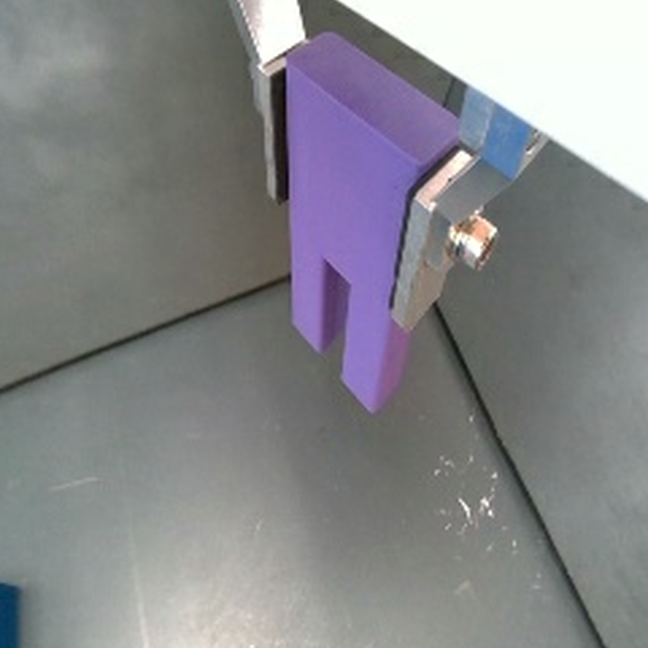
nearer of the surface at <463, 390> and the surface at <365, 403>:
the surface at <365, 403>
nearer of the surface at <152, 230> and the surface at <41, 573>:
the surface at <41, 573>
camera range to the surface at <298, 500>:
283 mm
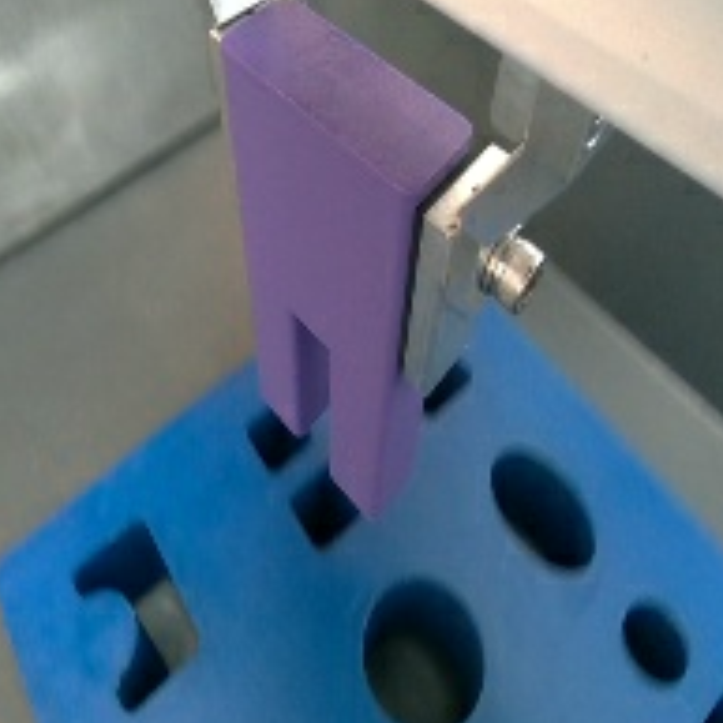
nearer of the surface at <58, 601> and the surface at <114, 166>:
the surface at <58, 601>
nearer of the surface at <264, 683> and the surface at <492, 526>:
the surface at <264, 683>
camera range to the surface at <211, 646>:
207 mm
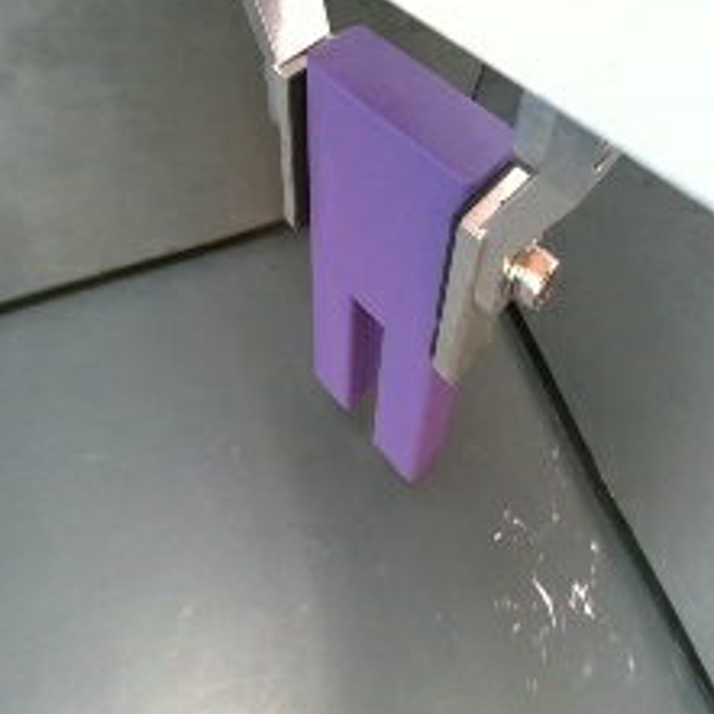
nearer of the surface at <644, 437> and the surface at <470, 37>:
the surface at <470, 37>
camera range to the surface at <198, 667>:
180 mm
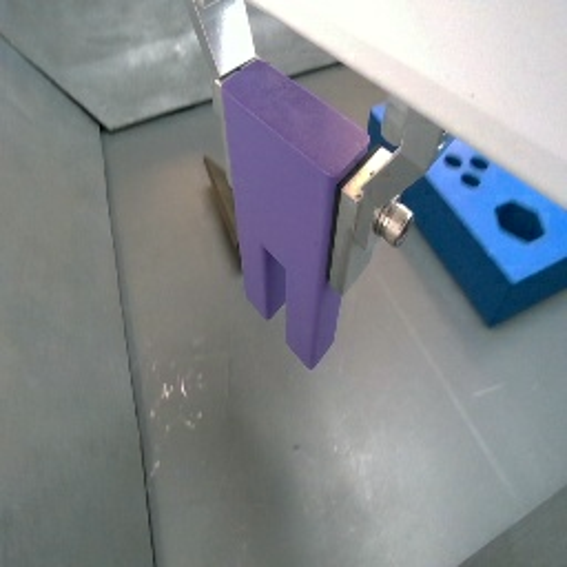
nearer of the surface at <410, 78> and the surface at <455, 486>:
the surface at <410, 78>
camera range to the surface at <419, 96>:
70 mm
